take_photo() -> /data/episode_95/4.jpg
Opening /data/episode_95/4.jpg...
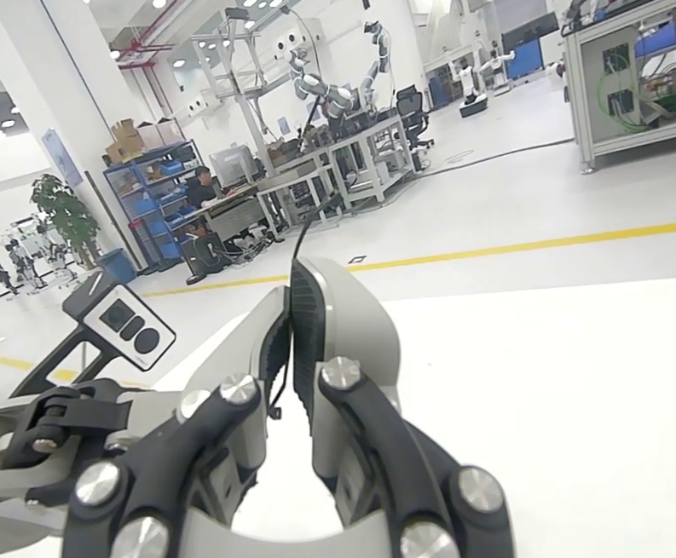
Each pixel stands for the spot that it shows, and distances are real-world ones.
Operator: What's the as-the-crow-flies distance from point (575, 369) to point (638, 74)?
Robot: about 3.09m
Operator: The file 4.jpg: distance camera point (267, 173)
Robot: about 4.03m
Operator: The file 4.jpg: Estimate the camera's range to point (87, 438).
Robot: about 0.14m
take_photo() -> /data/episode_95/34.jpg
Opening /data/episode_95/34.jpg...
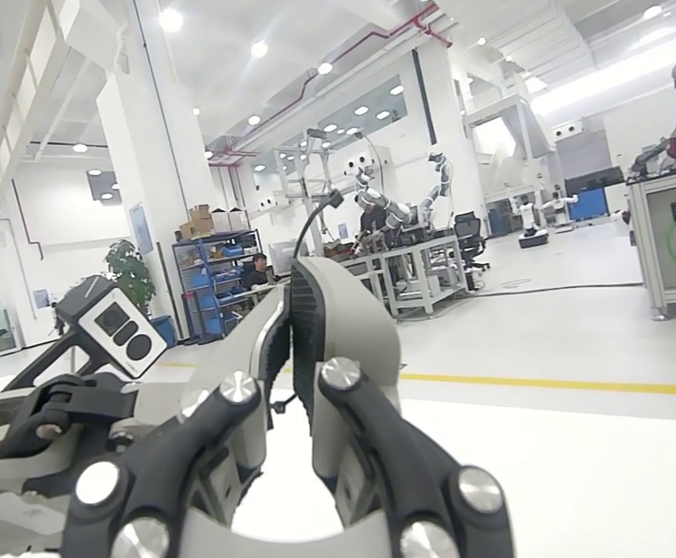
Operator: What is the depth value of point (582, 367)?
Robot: about 2.27m
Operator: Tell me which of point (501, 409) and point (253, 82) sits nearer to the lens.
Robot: point (501, 409)
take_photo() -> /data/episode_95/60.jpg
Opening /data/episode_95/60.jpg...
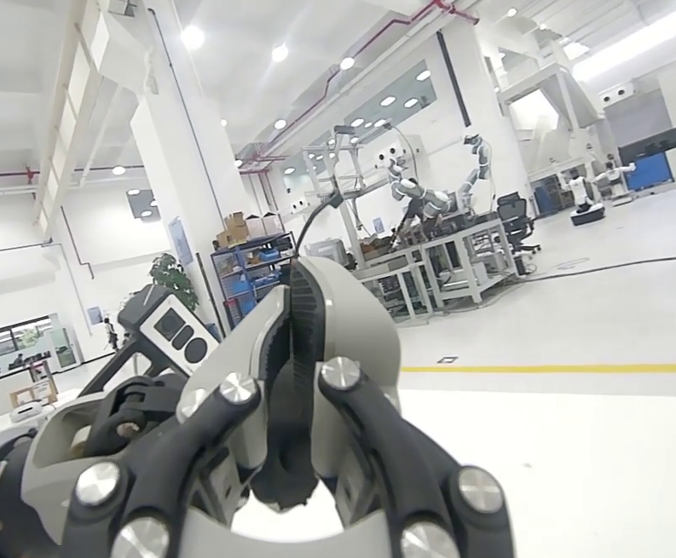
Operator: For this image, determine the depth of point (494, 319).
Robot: about 3.34m
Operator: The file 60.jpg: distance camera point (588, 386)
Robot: about 1.95m
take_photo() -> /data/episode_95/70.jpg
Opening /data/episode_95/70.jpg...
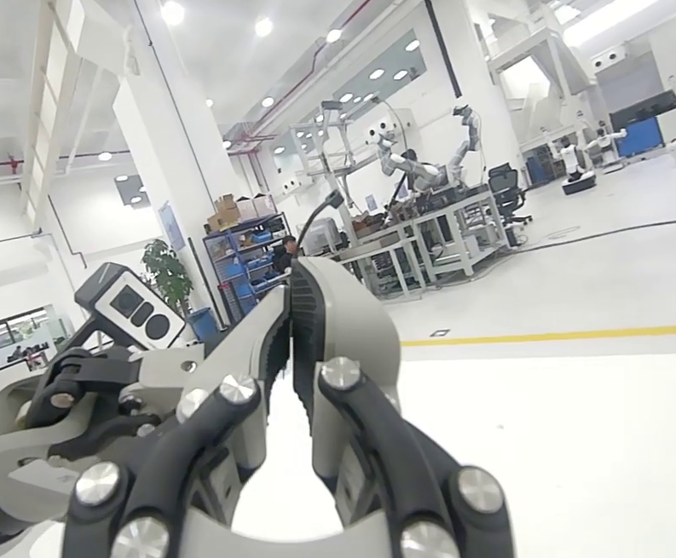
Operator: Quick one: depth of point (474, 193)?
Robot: about 4.18m
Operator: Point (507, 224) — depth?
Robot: about 4.52m
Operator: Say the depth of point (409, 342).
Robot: about 2.84m
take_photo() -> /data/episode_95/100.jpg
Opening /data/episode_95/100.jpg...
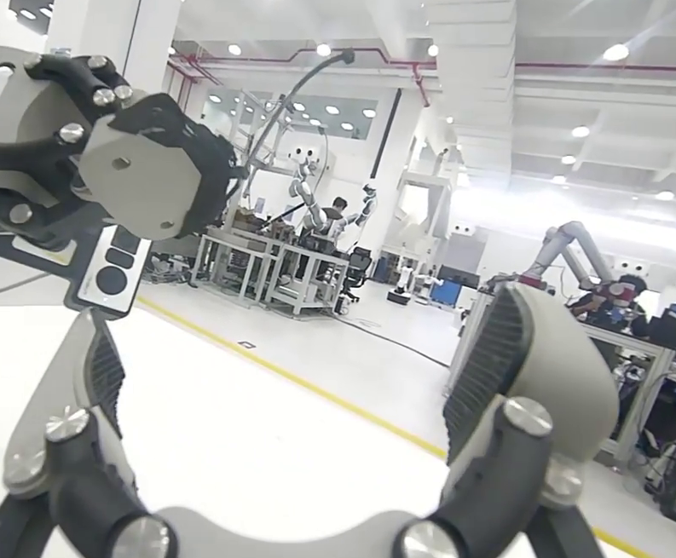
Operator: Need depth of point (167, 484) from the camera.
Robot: about 0.35m
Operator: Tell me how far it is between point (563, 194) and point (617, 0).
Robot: about 2.81m
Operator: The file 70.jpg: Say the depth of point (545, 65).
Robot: about 5.81m
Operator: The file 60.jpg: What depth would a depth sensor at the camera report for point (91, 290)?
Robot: about 6.23m
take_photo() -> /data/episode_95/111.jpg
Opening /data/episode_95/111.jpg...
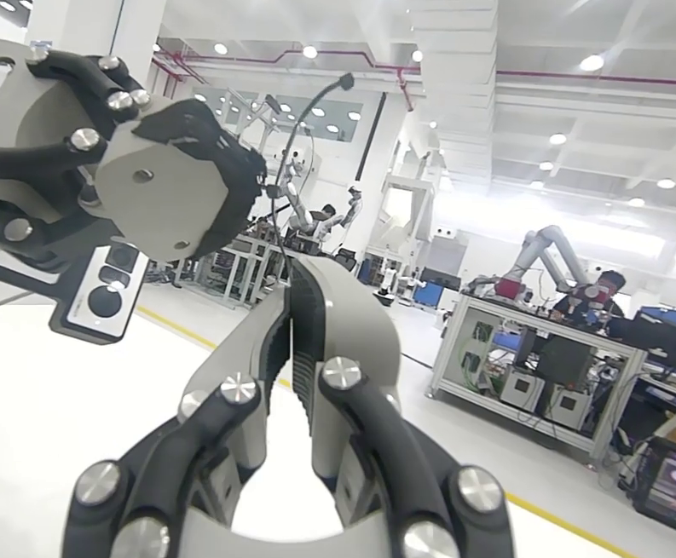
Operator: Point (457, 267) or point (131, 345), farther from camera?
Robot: point (457, 267)
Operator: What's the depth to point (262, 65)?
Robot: about 6.54m
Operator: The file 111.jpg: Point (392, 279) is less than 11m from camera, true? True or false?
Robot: true
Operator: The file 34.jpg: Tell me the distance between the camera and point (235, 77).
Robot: about 5.76m
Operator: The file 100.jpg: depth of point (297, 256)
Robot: about 4.17m
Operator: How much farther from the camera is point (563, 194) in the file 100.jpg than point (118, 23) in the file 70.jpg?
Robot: 2.98m
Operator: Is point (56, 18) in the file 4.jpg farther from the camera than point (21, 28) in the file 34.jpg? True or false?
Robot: false
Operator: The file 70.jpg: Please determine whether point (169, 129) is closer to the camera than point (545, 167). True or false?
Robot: true
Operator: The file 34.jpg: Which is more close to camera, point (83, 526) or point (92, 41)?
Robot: point (83, 526)
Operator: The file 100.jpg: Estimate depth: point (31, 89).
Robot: about 0.13m
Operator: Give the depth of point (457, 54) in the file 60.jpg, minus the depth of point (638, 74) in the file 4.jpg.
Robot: 3.54m
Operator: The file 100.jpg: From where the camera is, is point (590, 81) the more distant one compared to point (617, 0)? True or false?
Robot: true
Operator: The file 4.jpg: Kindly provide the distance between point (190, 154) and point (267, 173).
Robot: about 1.02m
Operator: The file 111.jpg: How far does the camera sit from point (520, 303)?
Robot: about 3.46m
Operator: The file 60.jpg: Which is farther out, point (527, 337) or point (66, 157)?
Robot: point (66, 157)
